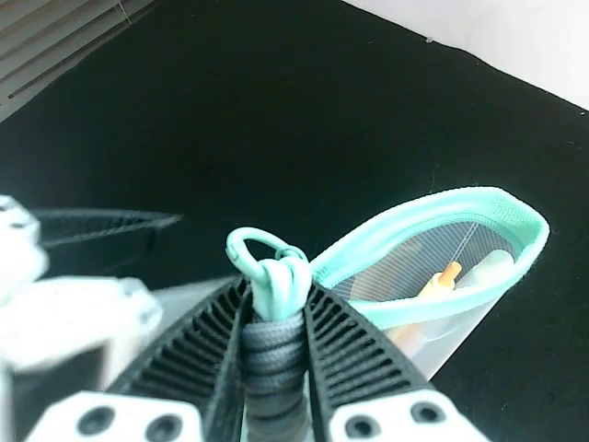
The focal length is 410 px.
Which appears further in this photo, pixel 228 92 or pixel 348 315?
pixel 228 92

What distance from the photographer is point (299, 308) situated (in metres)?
0.112

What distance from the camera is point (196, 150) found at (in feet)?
1.534

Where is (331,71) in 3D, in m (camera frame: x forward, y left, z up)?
(0.502, -0.032, 0.181)

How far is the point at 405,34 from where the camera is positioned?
0.519 metres

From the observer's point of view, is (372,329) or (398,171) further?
(398,171)

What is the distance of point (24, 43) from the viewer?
0.584 m

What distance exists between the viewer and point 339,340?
9.8 centimetres

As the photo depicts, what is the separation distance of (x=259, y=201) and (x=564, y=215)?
28.8 centimetres

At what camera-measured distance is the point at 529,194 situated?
1.296 feet

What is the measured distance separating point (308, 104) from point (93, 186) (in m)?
0.257

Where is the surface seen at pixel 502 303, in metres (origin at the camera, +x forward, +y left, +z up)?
(0.347, -0.165, -0.068)

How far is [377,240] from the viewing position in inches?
6.02

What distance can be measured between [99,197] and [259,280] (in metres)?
0.401

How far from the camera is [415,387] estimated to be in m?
0.082

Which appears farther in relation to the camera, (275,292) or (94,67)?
(94,67)

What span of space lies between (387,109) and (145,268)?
30.7 cm

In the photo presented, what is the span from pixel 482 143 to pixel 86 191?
1.395 feet

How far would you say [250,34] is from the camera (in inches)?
21.74

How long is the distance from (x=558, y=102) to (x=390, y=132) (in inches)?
7.10

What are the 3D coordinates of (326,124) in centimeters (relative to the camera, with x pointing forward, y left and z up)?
(46.4, -2.3, 10.8)
